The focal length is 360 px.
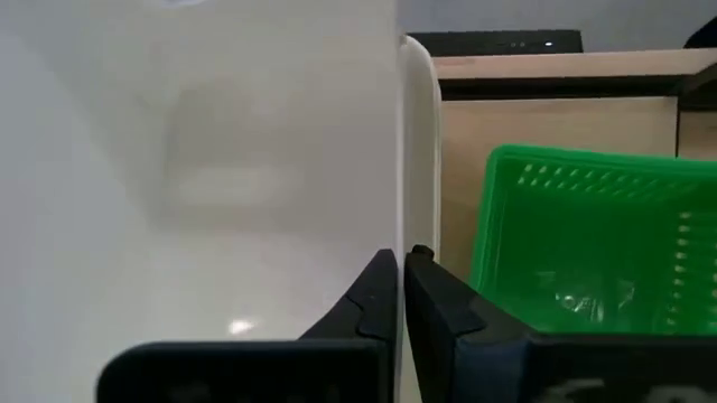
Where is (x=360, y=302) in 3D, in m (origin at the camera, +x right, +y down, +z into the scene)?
(-0.001, 0.020, 0.071)

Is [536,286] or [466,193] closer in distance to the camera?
[536,286]

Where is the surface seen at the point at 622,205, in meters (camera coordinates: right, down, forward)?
(0.147, 0.002, 0.207)

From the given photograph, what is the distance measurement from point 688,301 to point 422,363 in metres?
0.182

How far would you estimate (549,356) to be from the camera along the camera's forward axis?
36 mm

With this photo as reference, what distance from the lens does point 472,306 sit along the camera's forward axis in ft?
0.231

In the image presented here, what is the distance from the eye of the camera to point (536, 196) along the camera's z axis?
0.219 m

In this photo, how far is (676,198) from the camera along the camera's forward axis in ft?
0.610

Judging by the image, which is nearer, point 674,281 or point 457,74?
point 674,281

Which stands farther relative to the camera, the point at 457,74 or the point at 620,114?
the point at 457,74

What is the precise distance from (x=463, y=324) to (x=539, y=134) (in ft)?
0.700

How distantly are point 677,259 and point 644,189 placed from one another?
1.73 inches

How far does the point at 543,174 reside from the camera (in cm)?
19.4

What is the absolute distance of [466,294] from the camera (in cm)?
7.6

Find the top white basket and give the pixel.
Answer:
(202, 168)

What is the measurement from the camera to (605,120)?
23.4cm

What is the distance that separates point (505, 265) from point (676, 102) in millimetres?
152

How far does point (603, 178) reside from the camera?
0.181m
